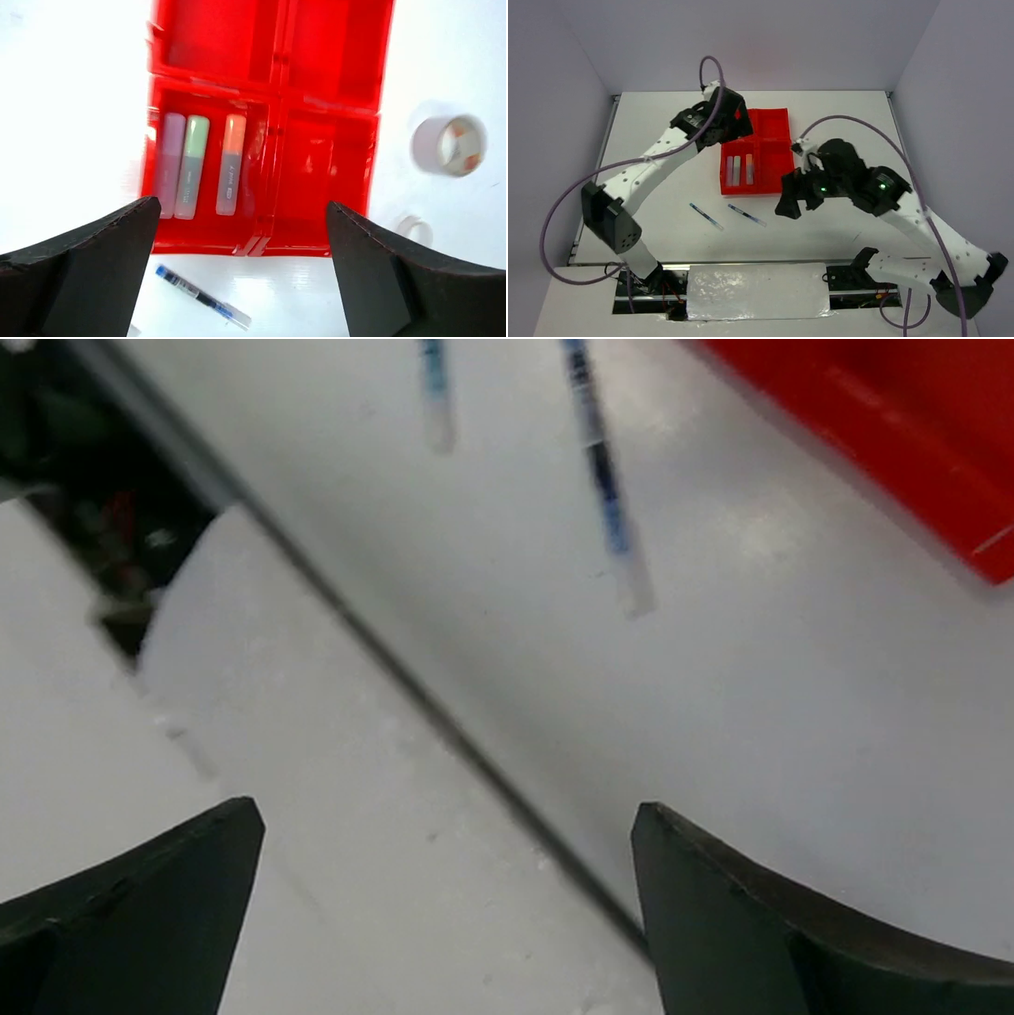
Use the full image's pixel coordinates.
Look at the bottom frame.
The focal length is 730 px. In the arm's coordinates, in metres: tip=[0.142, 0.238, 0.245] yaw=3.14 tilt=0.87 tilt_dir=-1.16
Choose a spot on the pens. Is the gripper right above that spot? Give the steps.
Pens: pixel (434, 358)
Where the gripper would land: (667, 724)
Offset right in the picture ≈ -0.123 m
Offset up in the picture ≈ 0.191 m
Picture right, in the arm's axes = (cos(yaw), sin(yaw)) = (cos(3.14), sin(3.14)) = (-1.000, 0.002)
Picture up, in the arm's axes = (-sin(yaw), cos(yaw)) = (-0.002, -1.000)
Move = offset right · picture right + offset up · picture up = -0.123 · (-1.000, 0.002) + 0.191 · (-0.002, -1.000) = (0.123, -0.191) m
Target = tip + move = (0.142, 0.238) + (0.123, -0.191) = (0.265, 0.047) m
Length of the move = √(0.123² + (-0.191)²) = 0.227 m
Lined up (within 0.02 m)? 0.227 ≥ 0.02, so no
